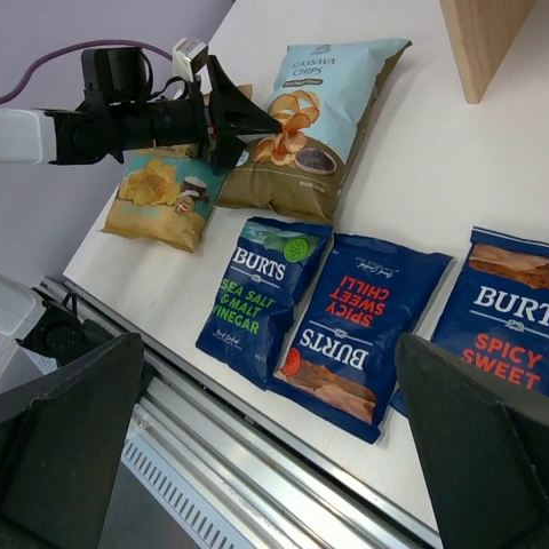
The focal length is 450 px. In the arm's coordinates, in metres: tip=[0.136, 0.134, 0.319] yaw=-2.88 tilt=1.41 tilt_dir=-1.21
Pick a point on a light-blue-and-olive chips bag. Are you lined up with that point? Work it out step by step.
Light-blue-and-olive chips bag: at (288, 172)
Where the gripper would land if it went straight down: (458, 454)
Gap right in the picture ~ -0.117 m
Gap up in the picture ~ 0.319 m
Picture right, in the arm's axes = (cos(yaw), sin(yaw)) = (cos(-2.88), sin(-2.88)) = (-0.966, -0.259)
Picture up, in the arm's axes = (-sin(yaw), cos(yaw)) = (0.259, -0.966)
Move = gap right * picture right + gap up * picture up = -0.117 * (-0.966, -0.259) + 0.319 * (0.259, -0.966) = (0.196, -0.278) m
Target = tip + move = (0.136, 0.134) + (0.196, -0.278) = (0.332, -0.144) m
Length of the move = sqrt(0.196**2 + (-0.278)**2) = 0.340 m
Lined up (within 0.02 m)? 0.340 >= 0.02, so no
